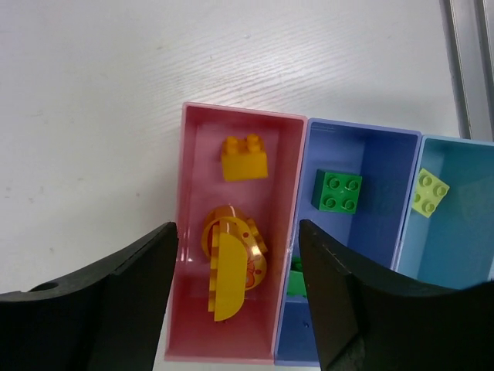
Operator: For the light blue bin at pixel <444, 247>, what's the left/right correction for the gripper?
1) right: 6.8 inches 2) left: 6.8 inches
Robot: 1
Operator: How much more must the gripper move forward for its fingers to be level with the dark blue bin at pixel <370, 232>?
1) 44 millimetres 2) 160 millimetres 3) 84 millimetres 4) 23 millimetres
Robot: 1
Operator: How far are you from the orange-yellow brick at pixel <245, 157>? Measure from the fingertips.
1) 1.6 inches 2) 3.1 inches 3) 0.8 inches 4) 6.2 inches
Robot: 2
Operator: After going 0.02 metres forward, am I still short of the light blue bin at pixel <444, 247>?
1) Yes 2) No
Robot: 1
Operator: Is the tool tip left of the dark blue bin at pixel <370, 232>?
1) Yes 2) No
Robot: 1
